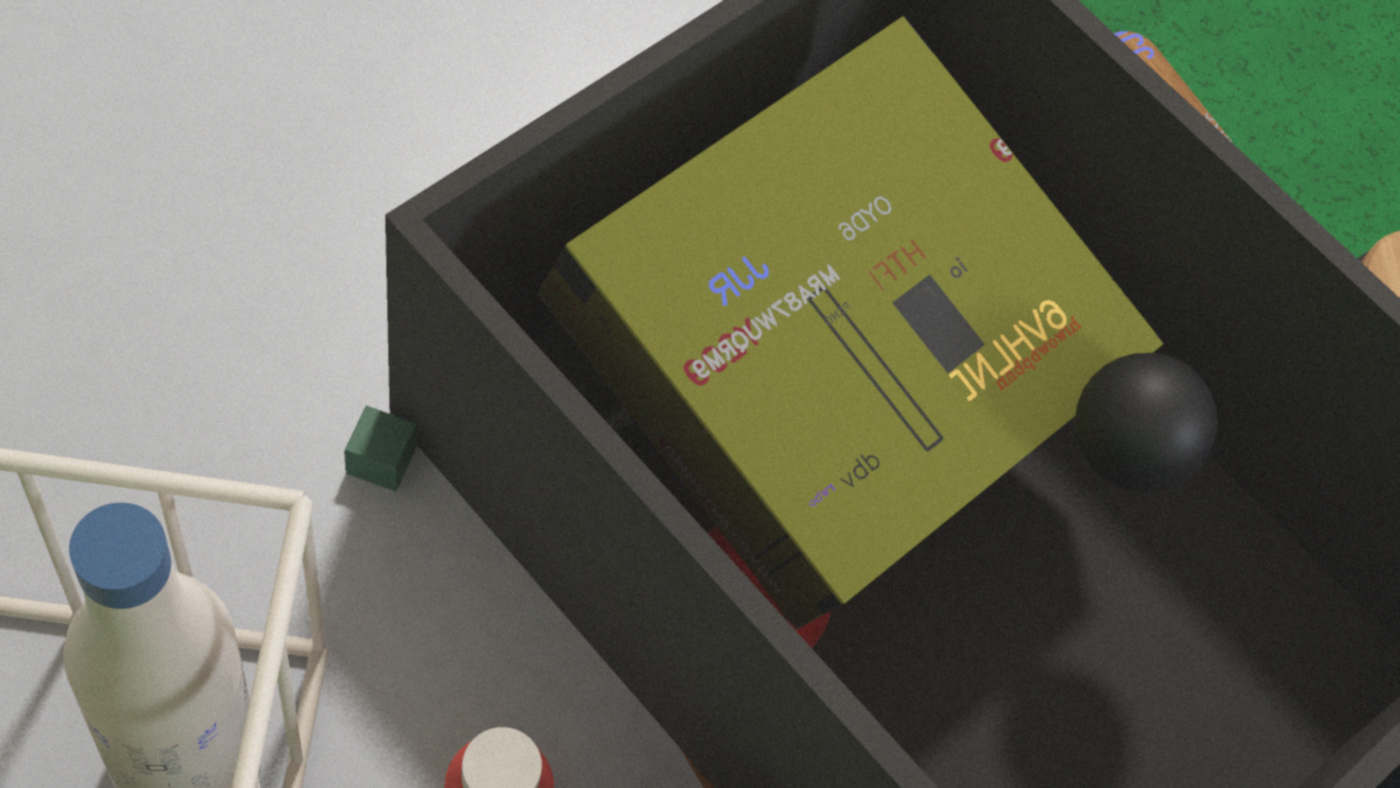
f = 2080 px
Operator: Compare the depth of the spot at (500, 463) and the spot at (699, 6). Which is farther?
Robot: the spot at (699, 6)
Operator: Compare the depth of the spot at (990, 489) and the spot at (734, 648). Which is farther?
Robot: the spot at (990, 489)
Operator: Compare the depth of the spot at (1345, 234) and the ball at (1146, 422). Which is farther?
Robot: the spot at (1345, 234)
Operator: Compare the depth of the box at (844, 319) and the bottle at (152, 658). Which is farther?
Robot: the box
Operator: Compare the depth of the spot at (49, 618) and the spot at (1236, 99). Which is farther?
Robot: the spot at (1236, 99)
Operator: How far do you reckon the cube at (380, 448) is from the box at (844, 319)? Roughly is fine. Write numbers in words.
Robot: two hundred twenty millimetres
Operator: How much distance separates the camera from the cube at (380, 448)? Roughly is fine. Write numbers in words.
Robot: nine hundred fifteen millimetres
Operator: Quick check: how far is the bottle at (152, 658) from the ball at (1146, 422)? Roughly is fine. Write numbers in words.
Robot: three hundred eighty-two millimetres
